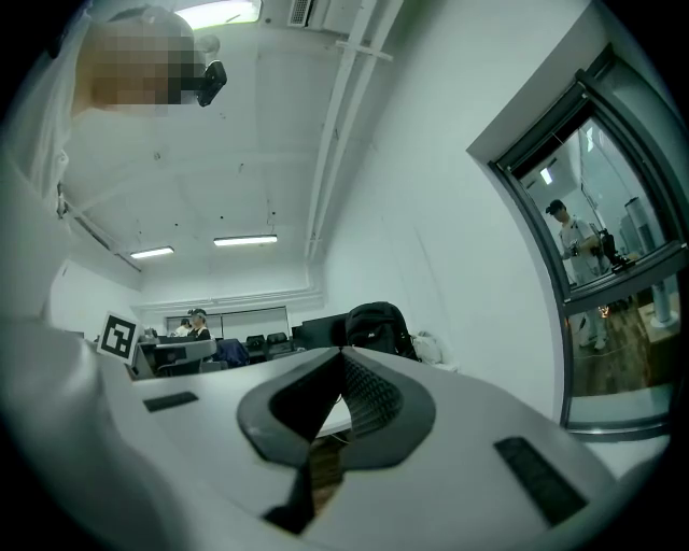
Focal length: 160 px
The distance from the camera to the point at (273,283) exceeds that to the point at (466,238) by 3.01 meters.
The point at (466,238) and the point at (273,283) sit about 3.84 meters from each other.
Measured from the camera, the farther of the point at (338,264) and the point at (419,330) is the point at (338,264).
In camera coordinates, the point at (211,248) has a depth of 3.22 meters.
In camera coordinates, the point at (227,327) has a depth of 3.38 meters.
Straight-line distance, the point at (257,232) to the point at (338,264): 2.06 meters.
The distance from the point at (227,327) to the point at (211,248) is 1.97 meters.
Along the camera's viewing axis, the point at (257,232) is 3.36 meters out.
